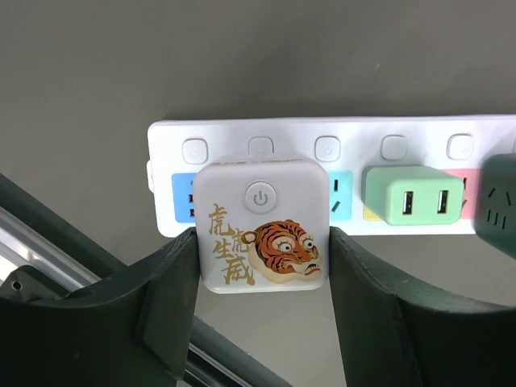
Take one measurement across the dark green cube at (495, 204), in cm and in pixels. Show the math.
True span ≈ 5.6 cm
Endpoints: (495, 156), (495, 247)
Span in the image = 247 − 156 = 91 px
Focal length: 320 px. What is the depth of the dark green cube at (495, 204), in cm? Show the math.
Depth = focal length × true span / span in the image = 320 × 5.6 / 91 = 19.7 cm
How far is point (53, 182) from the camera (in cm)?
23.6
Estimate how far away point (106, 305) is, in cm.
6.2
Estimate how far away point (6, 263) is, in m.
0.249
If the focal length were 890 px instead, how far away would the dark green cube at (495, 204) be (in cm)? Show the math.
Depth = focal length × true span / span in the image = 890 × 5.6 / 91 = 54.8 cm
